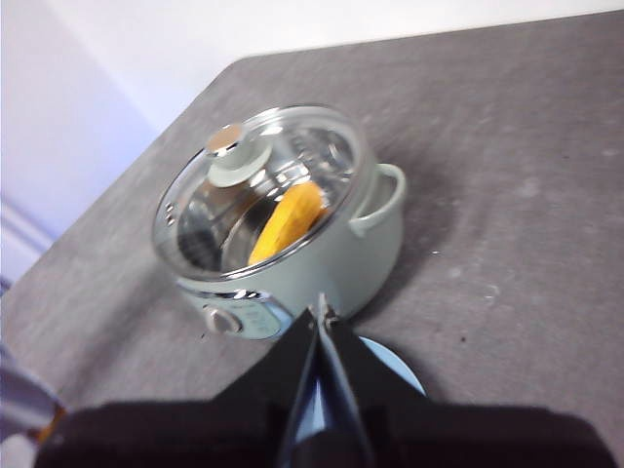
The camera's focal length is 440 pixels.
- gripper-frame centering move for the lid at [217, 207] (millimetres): left: 117 / down: 85
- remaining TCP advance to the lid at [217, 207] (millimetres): 372
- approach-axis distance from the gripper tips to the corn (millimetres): 330
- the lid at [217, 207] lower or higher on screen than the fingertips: higher
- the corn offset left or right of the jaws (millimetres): left: 25
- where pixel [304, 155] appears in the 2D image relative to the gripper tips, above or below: above
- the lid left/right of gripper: left
